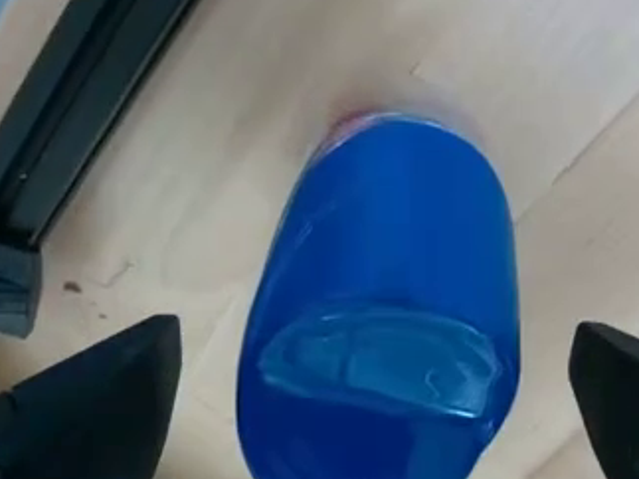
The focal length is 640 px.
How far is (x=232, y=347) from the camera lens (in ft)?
0.63

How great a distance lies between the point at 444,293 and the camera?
8.6 cm

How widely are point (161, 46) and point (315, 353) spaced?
0.10 m

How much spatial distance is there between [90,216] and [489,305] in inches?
4.98

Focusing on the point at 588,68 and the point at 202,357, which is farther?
the point at 202,357

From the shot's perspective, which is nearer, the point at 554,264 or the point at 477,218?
the point at 477,218

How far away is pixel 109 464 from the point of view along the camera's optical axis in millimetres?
79

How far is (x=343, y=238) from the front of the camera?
0.277 feet

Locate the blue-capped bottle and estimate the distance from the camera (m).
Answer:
(378, 347), 0.084 m

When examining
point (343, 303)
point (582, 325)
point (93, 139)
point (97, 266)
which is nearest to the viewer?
point (343, 303)

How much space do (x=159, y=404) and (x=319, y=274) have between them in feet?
0.11

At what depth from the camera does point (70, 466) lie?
6.9cm

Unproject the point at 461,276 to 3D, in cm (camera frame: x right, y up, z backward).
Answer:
(2.0, -0.5, -8.8)

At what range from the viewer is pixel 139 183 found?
0.570 feet

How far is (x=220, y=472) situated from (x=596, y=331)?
0.15 meters

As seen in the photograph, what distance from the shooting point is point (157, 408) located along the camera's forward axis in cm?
9.5

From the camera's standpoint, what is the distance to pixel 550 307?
17.9 cm

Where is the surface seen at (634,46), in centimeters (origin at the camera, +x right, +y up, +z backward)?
(7.5, 4.6, -15.2)
